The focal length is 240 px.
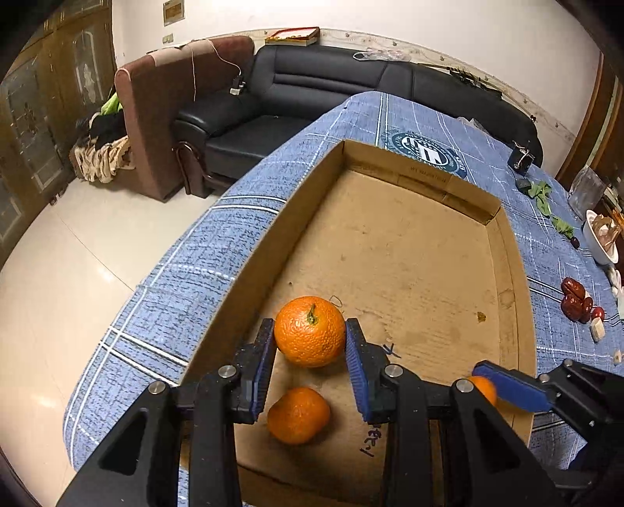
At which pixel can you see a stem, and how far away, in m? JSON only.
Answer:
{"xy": [312, 318], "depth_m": 0.103}

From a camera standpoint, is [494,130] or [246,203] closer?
[246,203]

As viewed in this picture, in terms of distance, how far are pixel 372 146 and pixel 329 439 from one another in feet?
0.86

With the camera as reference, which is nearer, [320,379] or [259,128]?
[320,379]

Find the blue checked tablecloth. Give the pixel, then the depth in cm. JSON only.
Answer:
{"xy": [218, 250], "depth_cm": 17.1}

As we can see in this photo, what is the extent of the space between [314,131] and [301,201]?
19.3 cm

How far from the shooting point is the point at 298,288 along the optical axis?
164mm

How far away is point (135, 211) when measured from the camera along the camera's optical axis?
4.164ft

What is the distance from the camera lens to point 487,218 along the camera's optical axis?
0.23 metres

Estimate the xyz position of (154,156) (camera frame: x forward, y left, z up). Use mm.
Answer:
(1042, 881, 599)

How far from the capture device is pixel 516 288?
0.501 ft

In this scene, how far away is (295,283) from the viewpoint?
0.546 feet

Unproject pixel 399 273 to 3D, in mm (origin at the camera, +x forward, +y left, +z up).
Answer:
(178, -69, -9)

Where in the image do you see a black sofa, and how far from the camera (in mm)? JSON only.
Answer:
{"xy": [312, 98], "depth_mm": 1104}

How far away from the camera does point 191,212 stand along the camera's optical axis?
127.6cm

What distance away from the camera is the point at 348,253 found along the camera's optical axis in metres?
0.19

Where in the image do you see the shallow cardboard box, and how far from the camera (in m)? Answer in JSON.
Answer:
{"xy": [410, 250], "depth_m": 0.194}

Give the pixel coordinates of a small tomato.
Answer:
(598,312)

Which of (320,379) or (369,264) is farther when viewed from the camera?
(369,264)

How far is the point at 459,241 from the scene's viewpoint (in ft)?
0.69

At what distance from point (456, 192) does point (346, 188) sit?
12.7 cm

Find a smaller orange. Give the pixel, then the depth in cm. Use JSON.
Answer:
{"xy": [298, 415], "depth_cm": 9.2}

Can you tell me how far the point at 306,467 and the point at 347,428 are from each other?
3.3 centimetres
